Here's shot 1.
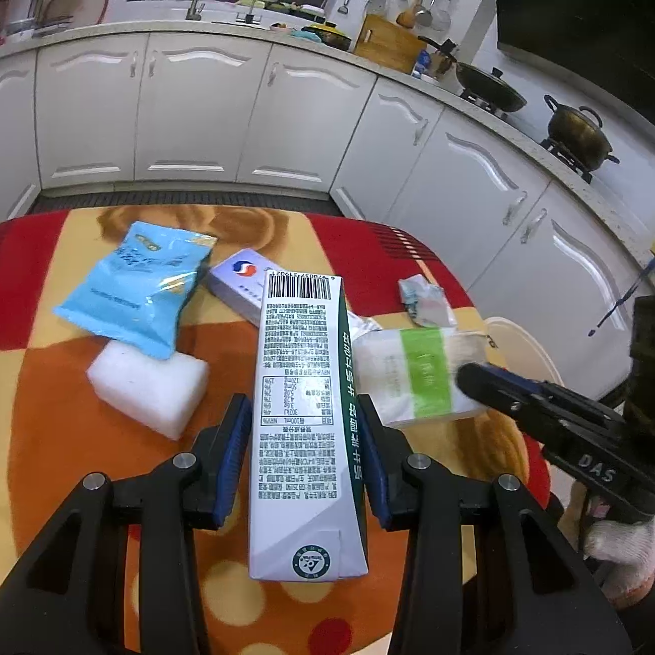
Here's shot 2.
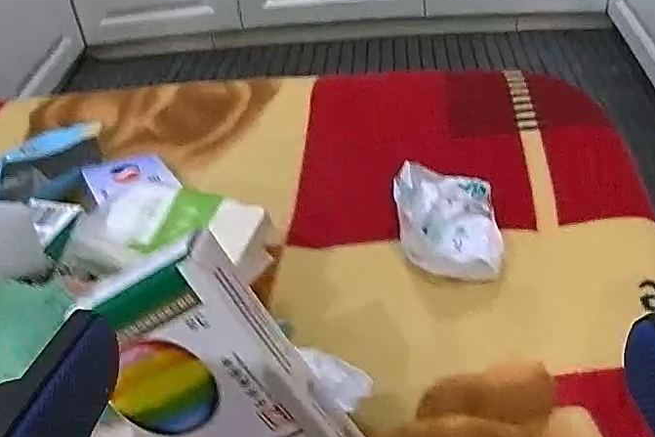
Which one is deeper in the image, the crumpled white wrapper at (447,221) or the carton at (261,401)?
the crumpled white wrapper
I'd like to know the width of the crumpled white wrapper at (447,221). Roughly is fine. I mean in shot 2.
48 millimetres
